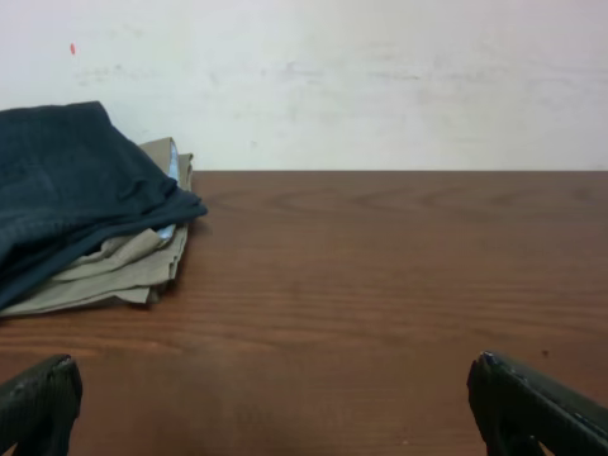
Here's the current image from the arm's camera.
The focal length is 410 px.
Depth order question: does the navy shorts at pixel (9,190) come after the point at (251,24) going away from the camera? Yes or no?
no

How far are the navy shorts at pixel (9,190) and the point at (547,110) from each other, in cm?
71.2

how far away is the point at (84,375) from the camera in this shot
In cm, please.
28.4

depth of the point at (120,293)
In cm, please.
33.3

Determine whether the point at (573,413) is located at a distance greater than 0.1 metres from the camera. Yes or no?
no

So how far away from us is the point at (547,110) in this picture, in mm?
634

